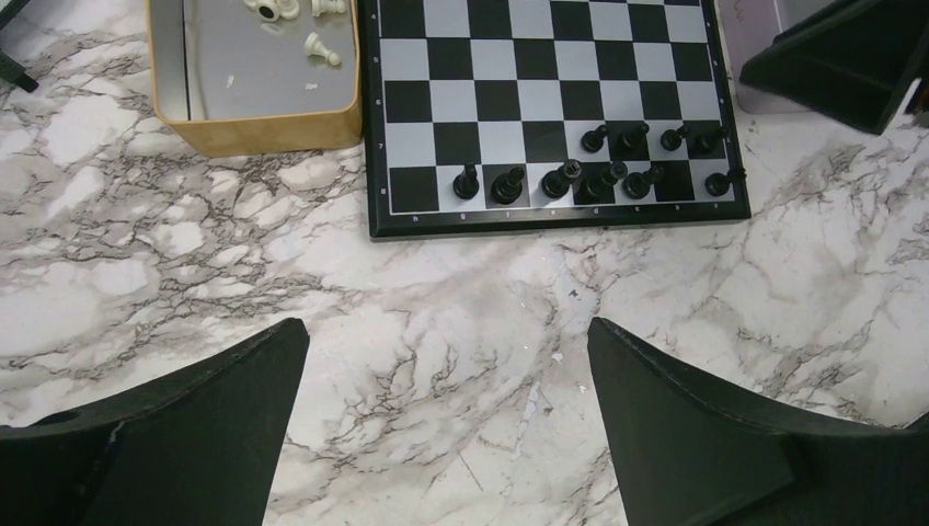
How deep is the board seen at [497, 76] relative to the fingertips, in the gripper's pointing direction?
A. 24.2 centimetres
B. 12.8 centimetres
A.
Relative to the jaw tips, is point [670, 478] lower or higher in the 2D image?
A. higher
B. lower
B.
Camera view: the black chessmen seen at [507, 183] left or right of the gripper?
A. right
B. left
A.
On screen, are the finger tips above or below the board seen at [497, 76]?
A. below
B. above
A.
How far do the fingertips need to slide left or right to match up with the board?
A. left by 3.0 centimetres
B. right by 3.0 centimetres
B.
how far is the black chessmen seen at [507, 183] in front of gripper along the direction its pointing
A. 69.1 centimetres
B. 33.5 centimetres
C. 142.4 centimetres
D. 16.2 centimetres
D.
